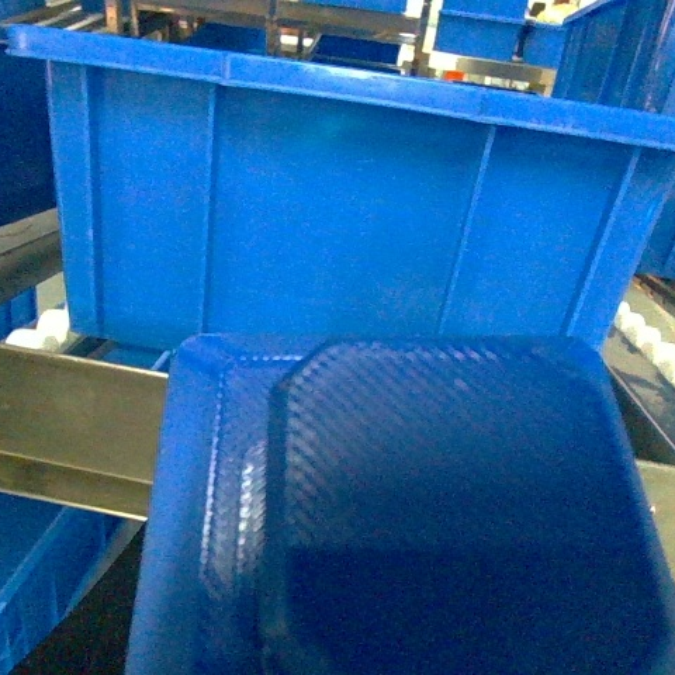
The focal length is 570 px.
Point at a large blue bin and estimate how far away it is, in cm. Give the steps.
Pixel: (243, 193)
Edges: (58, 182), (638, 259)
Size in pixels = √((638 − 58)² + (259 − 182)²) = 585 px
Physical size ≈ 30.2 cm
Depth = focal length × physical size / size in pixels = 570 × 30.2 / 585 = 29.4 cm
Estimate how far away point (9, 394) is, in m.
0.287
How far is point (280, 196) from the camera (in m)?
0.290
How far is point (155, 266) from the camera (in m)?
0.318
